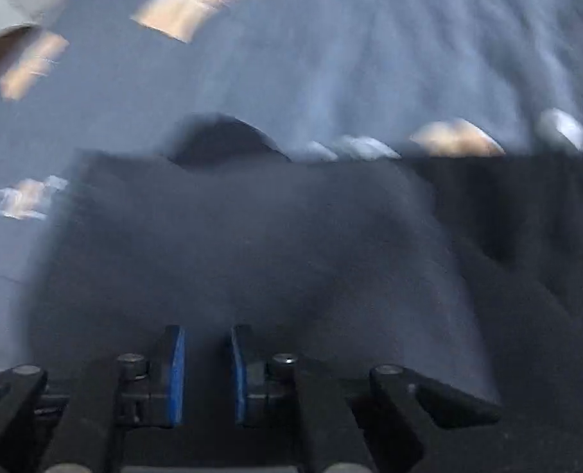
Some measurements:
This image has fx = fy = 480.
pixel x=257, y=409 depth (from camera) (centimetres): 9
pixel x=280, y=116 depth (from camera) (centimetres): 38
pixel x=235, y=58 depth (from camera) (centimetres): 47
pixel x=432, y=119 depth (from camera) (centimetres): 30
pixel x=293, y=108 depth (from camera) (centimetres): 37
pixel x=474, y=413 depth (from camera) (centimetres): 8
